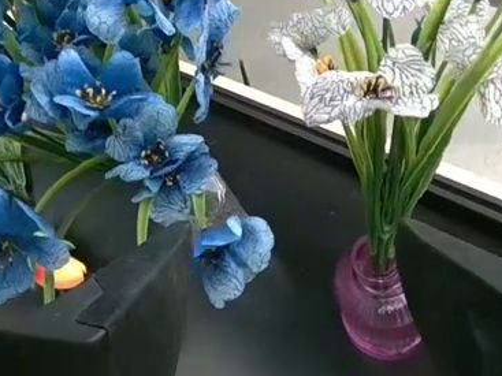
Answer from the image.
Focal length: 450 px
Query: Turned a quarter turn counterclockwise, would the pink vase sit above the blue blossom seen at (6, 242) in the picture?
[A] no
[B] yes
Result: [B] yes
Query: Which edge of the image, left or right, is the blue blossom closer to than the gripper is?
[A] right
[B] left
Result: [B] left
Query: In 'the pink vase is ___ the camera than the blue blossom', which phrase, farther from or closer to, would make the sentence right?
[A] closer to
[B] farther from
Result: [B] farther from
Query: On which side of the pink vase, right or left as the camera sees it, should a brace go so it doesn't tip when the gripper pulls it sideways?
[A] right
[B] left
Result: [B] left
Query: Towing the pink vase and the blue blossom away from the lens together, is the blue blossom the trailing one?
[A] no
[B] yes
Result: [B] yes
